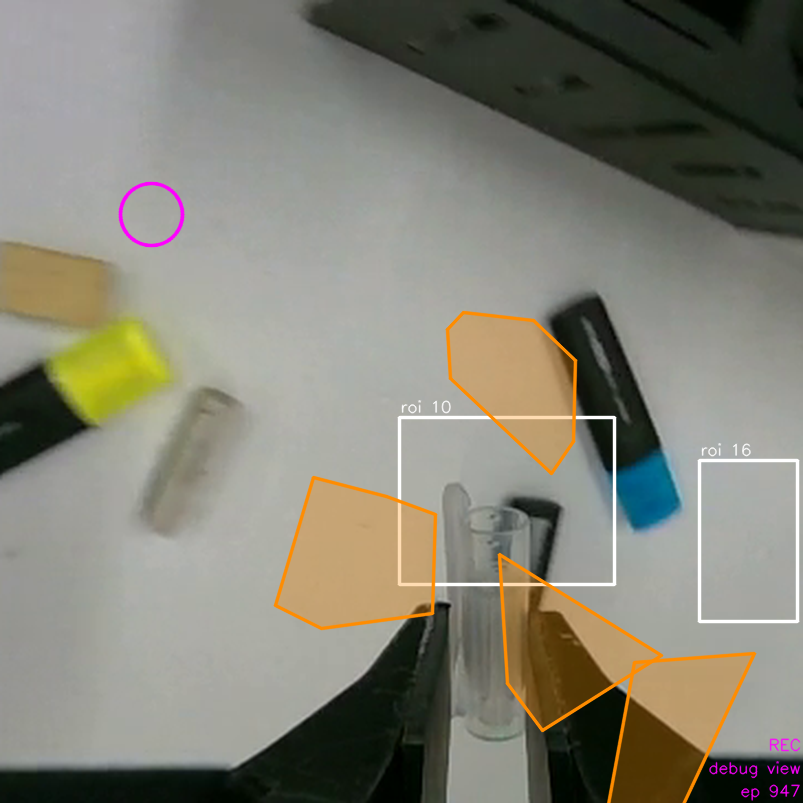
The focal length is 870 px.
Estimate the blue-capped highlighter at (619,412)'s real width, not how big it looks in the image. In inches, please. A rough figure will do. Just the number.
1
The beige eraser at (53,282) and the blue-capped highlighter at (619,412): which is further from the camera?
blue-capped highlighter
